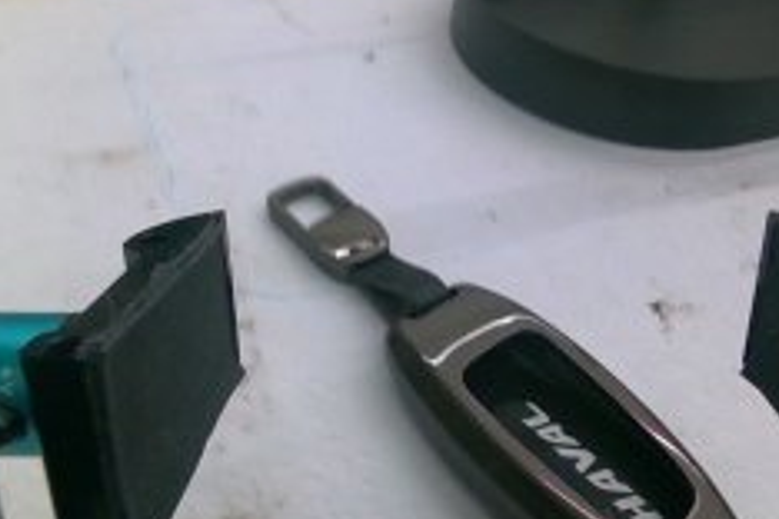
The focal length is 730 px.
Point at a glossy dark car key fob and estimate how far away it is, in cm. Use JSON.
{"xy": [524, 407], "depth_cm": 16.2}
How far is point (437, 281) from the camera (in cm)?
19.1
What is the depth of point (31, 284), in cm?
19.2
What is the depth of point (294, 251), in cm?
21.1
